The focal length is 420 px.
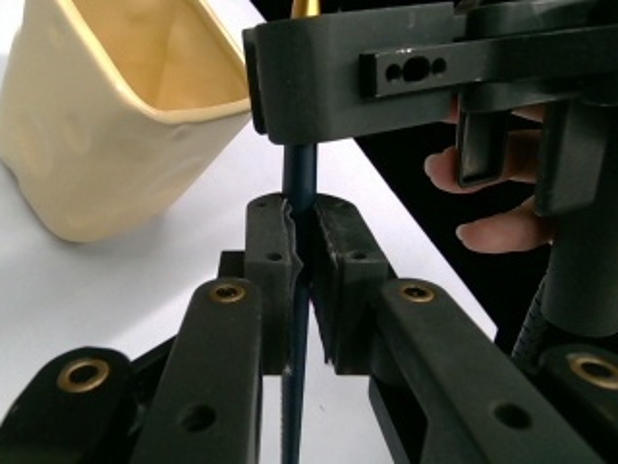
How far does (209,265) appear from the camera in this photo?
0.27 metres

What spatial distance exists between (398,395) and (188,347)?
0.04m

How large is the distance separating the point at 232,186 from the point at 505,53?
0.832ft

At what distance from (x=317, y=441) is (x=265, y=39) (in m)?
0.25

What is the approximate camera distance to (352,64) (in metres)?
0.09

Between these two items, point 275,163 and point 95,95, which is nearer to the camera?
point 95,95

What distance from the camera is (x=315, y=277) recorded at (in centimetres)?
9.8

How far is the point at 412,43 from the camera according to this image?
0.307 feet

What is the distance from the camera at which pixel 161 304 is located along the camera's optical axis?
23.5cm

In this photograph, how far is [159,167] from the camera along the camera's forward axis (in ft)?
0.57

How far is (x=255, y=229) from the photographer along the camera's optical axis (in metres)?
0.09

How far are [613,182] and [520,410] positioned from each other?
13.9cm

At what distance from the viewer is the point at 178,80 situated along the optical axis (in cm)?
22.8

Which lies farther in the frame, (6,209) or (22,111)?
(6,209)

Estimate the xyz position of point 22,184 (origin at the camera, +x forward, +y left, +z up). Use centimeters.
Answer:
(19.9, 14.5, 2.4)

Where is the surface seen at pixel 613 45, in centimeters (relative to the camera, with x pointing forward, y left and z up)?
(9.0, -6.1, 3.8)

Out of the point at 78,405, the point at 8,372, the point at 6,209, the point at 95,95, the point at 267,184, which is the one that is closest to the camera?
the point at 78,405

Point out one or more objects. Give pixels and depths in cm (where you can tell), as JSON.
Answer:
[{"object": "thin brush", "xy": [296, 319]}, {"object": "cup", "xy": [116, 105], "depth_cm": 14.4}]
